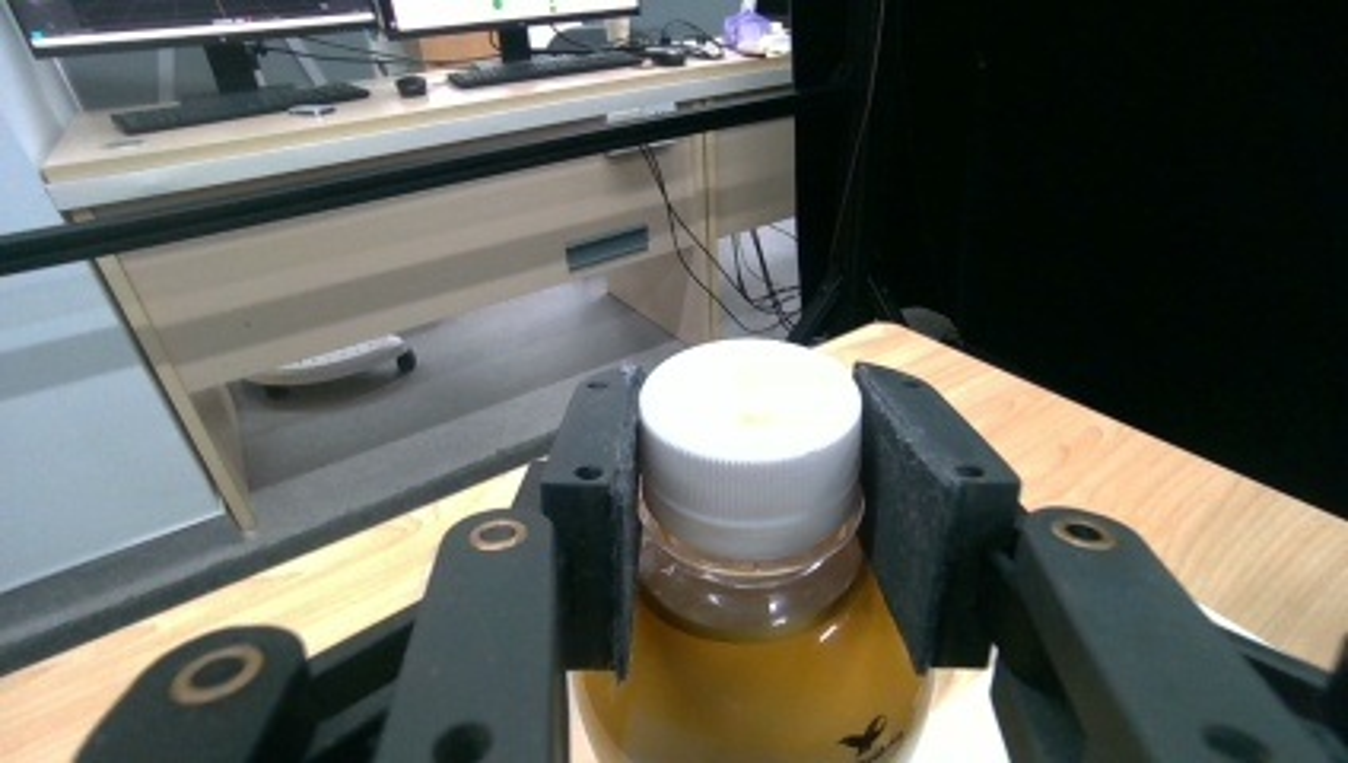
the white screw cap at <751, 402> aperture needed (cm) ... 2.7
the white screw cap at <751, 402> depth value (cm) ... 9.1
